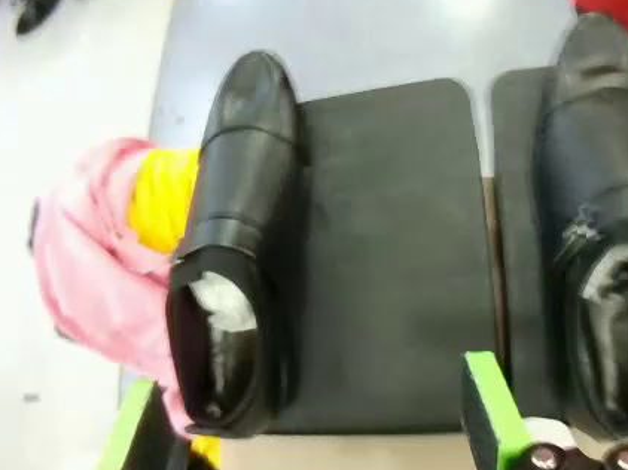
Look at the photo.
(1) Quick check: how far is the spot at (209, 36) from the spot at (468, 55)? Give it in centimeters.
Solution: ~94.5 cm.
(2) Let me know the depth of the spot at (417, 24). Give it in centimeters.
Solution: ~155.1 cm.
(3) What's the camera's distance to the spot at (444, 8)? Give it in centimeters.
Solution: ~153.4 cm.
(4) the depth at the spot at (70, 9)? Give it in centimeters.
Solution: ~233.3 cm.
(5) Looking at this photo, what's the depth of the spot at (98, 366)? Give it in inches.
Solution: ~65.4 in.
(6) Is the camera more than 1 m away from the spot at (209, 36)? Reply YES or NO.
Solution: YES.
